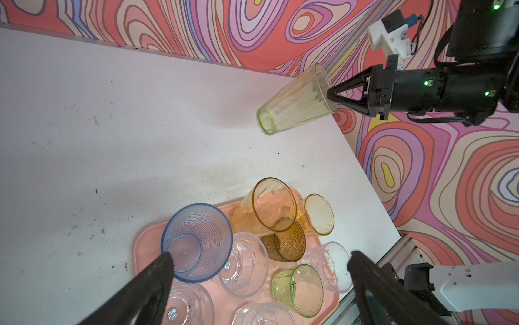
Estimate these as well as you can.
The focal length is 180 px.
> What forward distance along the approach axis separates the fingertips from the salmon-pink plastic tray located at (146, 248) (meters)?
0.149
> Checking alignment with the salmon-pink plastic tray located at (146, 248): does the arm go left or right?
left
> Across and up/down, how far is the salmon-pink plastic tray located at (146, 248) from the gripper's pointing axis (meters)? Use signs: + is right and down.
(-0.187, 0.170)
